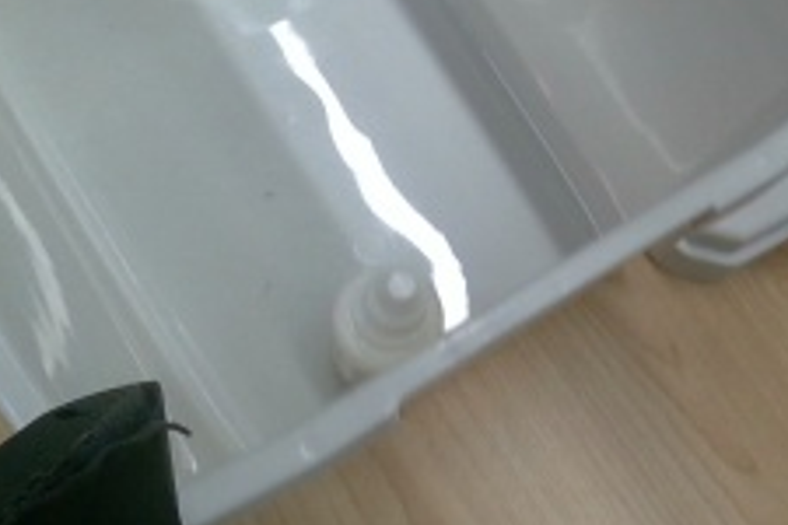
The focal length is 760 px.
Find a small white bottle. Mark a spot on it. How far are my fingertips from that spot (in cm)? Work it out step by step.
Where the fingertips would meet: pixel (545, 407), depth ≈ 11.2 cm
Small white bottle: pixel (386, 313), depth ≈ 25.7 cm
Ahead = object depth - fingertip depth = 25.7 - 11.2 = 14.5 cm
Right of the fingertips ≈ -4.2 cm
Down from the fingertips ≈ -2.3 cm
Straight-line distance = √(ahead² + right² + down²) = √(14.5² + (-4.2)² + (-2.3)²) = 15.3 cm
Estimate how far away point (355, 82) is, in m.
0.275
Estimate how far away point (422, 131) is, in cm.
27.5
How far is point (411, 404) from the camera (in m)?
0.255
